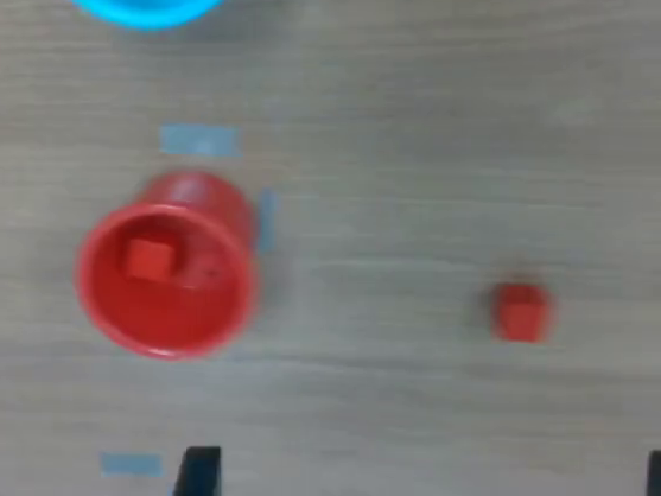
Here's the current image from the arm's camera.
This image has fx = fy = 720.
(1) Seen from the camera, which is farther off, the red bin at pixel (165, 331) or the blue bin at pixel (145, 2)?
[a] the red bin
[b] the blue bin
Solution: a
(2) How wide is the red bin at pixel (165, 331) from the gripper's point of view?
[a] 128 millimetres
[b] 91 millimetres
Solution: b
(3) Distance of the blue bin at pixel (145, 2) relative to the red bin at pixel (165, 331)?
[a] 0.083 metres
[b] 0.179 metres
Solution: b
